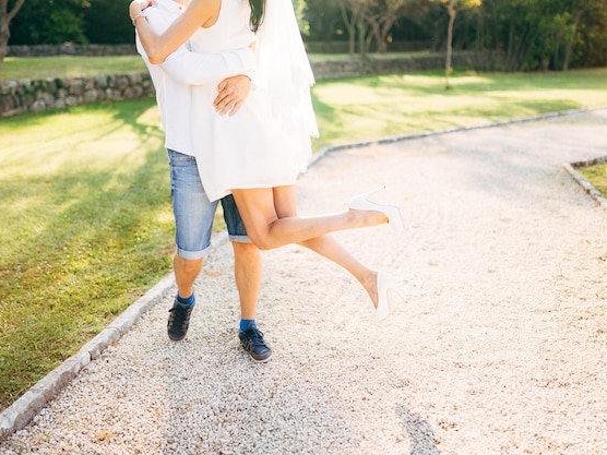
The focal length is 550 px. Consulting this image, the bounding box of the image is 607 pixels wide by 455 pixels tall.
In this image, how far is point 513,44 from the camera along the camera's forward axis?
2528 cm

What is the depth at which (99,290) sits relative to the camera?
12.0 feet

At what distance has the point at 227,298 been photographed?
11.9 feet

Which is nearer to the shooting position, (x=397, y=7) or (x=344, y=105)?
(x=344, y=105)

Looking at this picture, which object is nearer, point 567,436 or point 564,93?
point 567,436

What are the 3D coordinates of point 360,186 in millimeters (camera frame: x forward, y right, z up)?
(6196, 650, 469)

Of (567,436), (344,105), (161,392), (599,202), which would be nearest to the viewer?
(567,436)

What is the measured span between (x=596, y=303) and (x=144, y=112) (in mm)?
9575

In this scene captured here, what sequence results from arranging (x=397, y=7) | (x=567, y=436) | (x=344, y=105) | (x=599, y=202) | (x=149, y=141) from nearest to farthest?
(x=567, y=436) → (x=599, y=202) → (x=149, y=141) → (x=344, y=105) → (x=397, y=7)

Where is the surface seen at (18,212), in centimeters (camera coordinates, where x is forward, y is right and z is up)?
(520, -267, 14)

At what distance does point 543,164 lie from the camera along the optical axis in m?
7.06

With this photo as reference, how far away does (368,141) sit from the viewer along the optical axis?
8.41 m

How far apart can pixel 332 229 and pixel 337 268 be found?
65.9 inches

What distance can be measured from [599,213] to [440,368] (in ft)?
10.4

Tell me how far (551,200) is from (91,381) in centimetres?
463

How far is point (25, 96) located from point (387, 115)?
706cm

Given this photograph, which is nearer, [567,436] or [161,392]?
[567,436]

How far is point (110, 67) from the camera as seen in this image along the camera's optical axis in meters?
13.5

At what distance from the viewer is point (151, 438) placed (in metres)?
2.30

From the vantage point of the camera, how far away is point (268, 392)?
8.46ft

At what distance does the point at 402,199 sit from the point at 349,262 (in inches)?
128

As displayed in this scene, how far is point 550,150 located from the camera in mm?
7824

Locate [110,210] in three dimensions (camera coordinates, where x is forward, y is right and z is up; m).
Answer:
(5.29, -1.84, 0.17)
